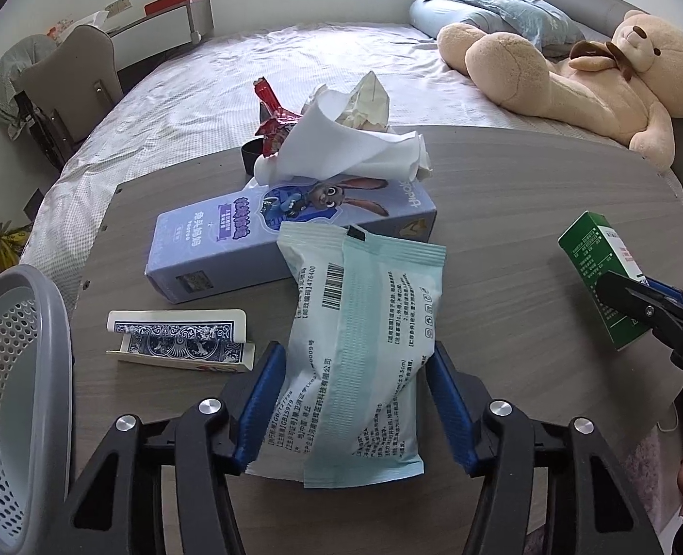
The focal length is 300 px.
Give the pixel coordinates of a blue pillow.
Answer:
(499,8)

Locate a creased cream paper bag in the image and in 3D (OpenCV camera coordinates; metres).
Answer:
[368,100], at (0.014, -0.100, 0.147)

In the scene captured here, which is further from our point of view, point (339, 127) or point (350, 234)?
point (350, 234)

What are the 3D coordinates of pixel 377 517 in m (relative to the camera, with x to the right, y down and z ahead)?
(0.014, 0.100, 0.094)

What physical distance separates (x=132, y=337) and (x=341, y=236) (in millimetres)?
133

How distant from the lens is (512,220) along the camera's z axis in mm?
184

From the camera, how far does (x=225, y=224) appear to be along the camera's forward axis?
0.14m

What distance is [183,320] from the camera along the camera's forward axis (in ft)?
0.42

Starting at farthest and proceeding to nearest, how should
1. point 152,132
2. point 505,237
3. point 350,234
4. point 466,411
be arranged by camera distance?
point 152,132, point 505,237, point 350,234, point 466,411

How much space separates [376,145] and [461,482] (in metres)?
0.15

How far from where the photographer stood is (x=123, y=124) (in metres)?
0.53

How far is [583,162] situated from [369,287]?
32.8 cm

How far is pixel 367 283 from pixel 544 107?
69.3 cm

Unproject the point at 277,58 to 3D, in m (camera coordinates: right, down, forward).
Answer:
(-0.197, -0.651, 0.699)

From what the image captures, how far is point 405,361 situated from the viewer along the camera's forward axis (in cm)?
10.4

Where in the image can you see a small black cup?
(252, 154)

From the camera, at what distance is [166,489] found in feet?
0.32

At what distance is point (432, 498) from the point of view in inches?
3.83

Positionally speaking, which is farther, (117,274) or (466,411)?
(117,274)

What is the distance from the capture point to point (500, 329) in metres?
0.14
